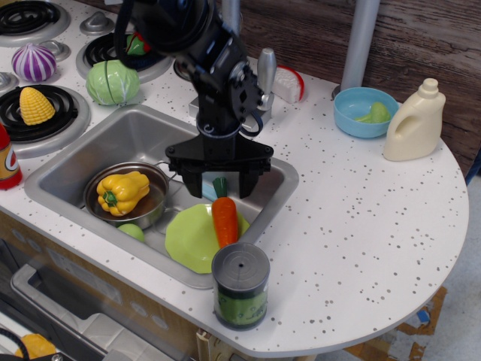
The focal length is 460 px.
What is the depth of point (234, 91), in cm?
34.0
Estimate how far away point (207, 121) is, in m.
0.390
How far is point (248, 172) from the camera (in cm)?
44.3
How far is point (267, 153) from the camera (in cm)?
43.4
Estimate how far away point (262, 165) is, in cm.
44.8
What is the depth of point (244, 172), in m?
0.443
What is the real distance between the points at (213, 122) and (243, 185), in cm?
9.5
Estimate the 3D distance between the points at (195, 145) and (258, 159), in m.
0.062
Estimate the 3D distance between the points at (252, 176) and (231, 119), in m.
0.080
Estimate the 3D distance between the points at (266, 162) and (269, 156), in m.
0.013
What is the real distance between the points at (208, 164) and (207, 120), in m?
0.068
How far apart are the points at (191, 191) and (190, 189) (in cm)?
0.3
